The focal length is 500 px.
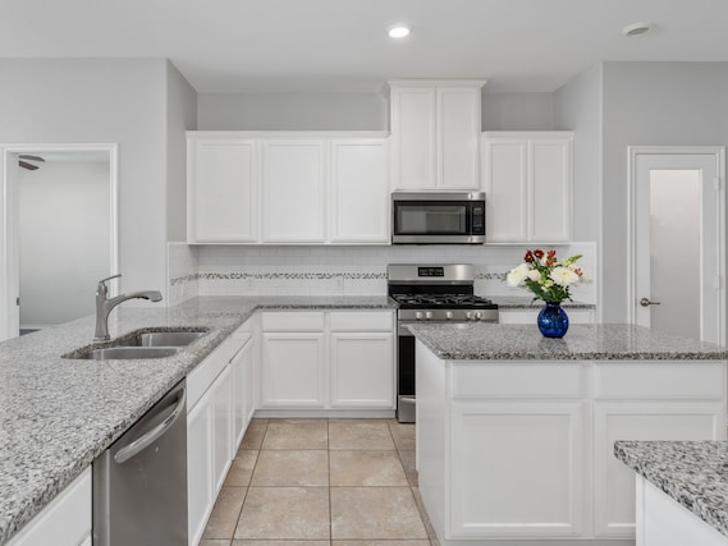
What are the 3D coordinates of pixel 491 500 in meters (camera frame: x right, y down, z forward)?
(0.51, 0.92, 2.01)

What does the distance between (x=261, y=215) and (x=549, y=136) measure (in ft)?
8.03

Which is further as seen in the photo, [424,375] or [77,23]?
[77,23]

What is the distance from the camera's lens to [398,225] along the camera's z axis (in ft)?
13.2

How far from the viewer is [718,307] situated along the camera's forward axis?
12.1ft

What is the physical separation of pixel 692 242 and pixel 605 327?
68.1 inches

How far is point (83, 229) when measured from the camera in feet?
23.7

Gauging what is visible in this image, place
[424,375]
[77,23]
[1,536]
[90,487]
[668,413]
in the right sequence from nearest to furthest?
1. [1,536]
2. [90,487]
3. [668,413]
4. [424,375]
5. [77,23]

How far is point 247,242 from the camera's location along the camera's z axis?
4102 mm

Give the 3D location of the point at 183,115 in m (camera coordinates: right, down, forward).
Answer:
(-1.45, -1.26, 3.98)

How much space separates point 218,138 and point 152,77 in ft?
2.21

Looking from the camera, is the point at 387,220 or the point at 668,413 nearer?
the point at 668,413

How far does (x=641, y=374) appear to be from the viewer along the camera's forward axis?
199 cm

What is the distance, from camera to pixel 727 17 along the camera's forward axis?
302 cm

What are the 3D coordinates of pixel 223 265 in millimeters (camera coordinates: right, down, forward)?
(-1256, -68, 4436)

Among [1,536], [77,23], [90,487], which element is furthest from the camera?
[77,23]

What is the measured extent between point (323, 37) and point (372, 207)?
4.48 feet

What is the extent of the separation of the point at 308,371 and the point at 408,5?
8.51ft

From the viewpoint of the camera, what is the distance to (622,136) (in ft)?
12.2

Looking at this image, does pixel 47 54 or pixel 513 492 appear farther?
pixel 47 54

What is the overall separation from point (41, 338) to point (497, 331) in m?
2.09

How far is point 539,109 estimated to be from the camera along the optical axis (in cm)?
449

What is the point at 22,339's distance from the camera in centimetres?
219
